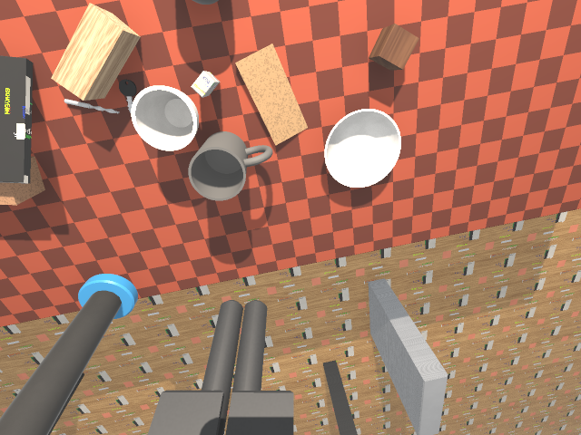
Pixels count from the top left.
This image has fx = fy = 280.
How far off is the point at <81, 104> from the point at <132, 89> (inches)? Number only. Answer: 3
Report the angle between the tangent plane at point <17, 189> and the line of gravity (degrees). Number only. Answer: 0
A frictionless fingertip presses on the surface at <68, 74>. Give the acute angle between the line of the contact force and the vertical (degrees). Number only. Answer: 0
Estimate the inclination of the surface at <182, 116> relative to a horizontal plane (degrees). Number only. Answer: 0
